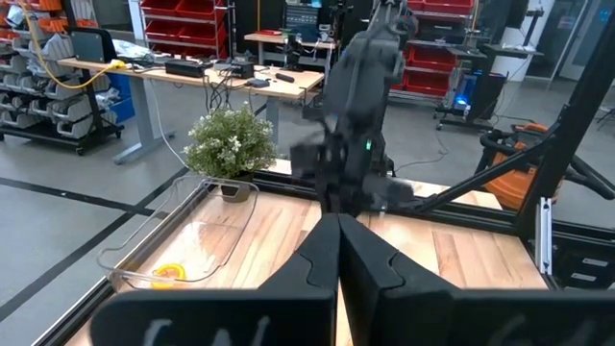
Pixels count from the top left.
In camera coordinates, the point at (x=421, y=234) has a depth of 68 cm.
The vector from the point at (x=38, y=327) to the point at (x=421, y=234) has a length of 160 cm.
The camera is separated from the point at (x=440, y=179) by 265 cm.
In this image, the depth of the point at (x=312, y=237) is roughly 8 cm.
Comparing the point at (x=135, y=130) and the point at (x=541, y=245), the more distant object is the point at (x=135, y=130).
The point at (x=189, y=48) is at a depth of 454 cm.
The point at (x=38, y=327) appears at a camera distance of 130 cm.
